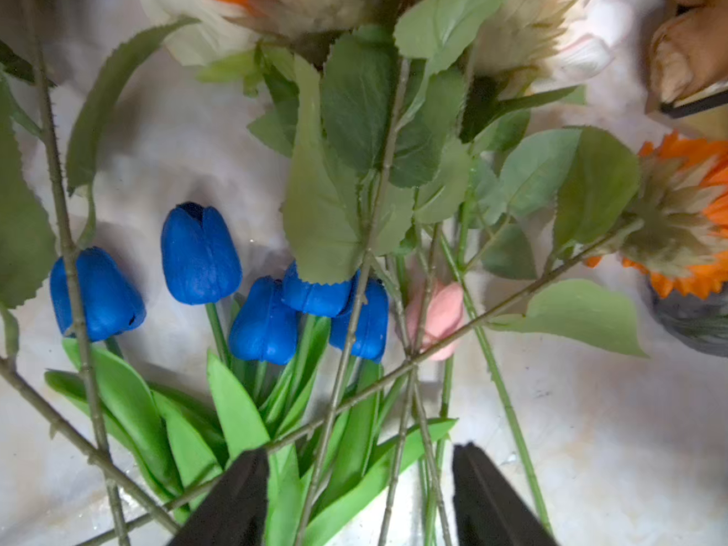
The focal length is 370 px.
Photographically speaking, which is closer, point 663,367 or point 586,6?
point 586,6

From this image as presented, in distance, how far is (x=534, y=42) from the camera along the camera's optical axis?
20.0 centimetres

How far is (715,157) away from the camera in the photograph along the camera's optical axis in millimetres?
199

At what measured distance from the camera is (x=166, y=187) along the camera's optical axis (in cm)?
19.3

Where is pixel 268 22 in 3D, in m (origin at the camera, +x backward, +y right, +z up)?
(-0.145, -0.039, 0.094)

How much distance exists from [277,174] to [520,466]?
240 millimetres

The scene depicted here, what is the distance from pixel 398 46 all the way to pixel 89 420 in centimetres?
22.0

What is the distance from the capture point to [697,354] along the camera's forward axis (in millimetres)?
305

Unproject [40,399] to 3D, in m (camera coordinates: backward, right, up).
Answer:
(-0.150, -0.130, -0.047)

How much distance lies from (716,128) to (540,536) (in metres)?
0.358

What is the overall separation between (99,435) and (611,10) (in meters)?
0.330

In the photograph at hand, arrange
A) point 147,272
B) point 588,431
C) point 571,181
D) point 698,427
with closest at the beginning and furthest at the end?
1. point 147,272
2. point 571,181
3. point 588,431
4. point 698,427

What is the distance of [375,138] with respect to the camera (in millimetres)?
163

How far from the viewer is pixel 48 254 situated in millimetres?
172

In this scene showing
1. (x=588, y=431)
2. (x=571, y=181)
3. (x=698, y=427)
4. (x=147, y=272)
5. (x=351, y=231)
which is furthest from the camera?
(x=698, y=427)

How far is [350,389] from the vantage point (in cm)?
22.0

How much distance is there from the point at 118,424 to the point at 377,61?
0.197 meters

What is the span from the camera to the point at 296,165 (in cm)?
14.1

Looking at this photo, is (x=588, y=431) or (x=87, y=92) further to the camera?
(x=588, y=431)

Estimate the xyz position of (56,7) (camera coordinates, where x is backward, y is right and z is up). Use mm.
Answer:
(-176, -152, 123)

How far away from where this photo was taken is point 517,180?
235 millimetres

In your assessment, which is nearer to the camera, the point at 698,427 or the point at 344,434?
the point at 344,434

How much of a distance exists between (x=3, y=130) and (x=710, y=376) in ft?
1.566
